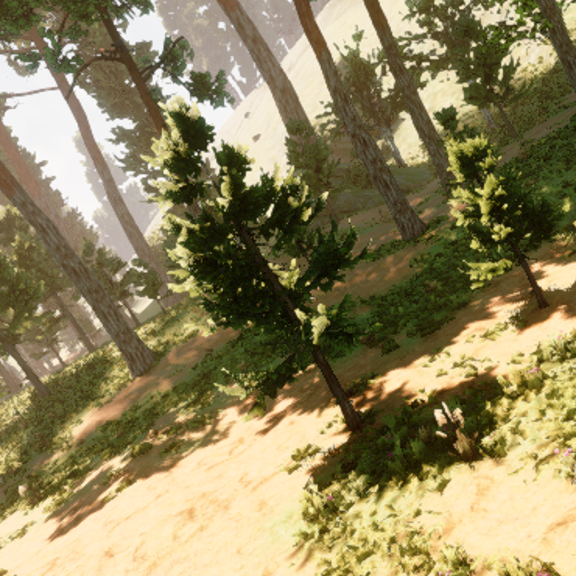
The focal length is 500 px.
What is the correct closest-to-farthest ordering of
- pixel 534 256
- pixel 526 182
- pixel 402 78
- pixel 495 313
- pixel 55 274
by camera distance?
1. pixel 495 313
2. pixel 534 256
3. pixel 526 182
4. pixel 402 78
5. pixel 55 274

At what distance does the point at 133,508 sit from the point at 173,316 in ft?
54.9

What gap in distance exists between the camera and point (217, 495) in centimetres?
904

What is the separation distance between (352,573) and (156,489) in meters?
6.04

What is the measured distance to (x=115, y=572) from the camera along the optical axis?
8041 millimetres

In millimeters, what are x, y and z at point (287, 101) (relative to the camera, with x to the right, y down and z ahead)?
(65, -12290, 33904)

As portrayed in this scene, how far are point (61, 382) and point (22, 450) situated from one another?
538 centimetres

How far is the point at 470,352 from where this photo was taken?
940 centimetres

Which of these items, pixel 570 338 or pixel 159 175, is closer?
pixel 570 338

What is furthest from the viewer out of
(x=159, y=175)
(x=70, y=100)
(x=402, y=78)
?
(x=159, y=175)

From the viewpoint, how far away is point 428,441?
7.23 meters

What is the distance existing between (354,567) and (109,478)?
9409 millimetres

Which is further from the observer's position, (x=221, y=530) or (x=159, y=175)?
(x=159, y=175)

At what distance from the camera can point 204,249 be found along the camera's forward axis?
7720mm

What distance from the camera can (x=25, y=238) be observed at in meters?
32.9

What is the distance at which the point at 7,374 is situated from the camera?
4479cm

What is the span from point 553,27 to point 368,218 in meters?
12.1

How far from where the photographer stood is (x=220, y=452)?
11481 millimetres

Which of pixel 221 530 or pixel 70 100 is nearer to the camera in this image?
pixel 221 530

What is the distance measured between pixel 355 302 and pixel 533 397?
10990mm

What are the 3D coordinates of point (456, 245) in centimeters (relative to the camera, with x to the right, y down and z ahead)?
(573, -141, 1655)

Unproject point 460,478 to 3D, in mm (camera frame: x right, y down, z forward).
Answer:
(2187, 2424, 6063)

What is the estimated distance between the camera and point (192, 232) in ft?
25.4
